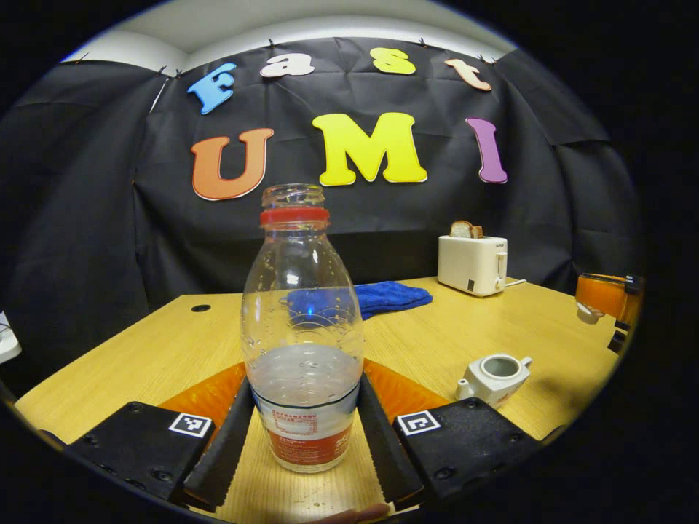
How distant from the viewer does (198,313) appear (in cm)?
46.1

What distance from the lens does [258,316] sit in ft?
0.293

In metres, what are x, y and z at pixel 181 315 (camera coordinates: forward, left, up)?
(0.435, 0.399, -0.150)

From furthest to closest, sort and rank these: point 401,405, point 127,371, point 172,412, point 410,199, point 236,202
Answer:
point 410,199 > point 236,202 > point 127,371 > point 401,405 > point 172,412

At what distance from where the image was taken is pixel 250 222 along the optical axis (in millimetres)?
624

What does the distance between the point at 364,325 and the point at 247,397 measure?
35.7 cm

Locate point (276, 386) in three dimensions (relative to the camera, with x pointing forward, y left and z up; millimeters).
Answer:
(85, 30, -63)

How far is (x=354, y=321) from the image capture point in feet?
0.334

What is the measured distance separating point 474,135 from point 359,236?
68.6cm

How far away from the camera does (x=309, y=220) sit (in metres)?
0.095

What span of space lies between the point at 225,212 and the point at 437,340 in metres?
0.665

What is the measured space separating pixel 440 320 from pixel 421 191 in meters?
0.488

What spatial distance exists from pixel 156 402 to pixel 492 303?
696mm

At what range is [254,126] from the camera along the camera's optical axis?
0.610 meters

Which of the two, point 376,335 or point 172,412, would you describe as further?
point 376,335

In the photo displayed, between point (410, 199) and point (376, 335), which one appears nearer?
point (376, 335)

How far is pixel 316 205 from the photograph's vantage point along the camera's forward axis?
9.8 cm

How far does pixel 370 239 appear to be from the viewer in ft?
2.300

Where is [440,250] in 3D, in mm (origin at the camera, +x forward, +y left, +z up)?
(706, -295, 41)

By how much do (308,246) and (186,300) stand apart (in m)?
0.648

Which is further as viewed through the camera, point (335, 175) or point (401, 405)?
point (335, 175)

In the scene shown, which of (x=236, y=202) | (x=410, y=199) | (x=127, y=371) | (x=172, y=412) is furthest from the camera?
(x=410, y=199)

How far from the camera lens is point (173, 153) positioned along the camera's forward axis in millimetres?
540
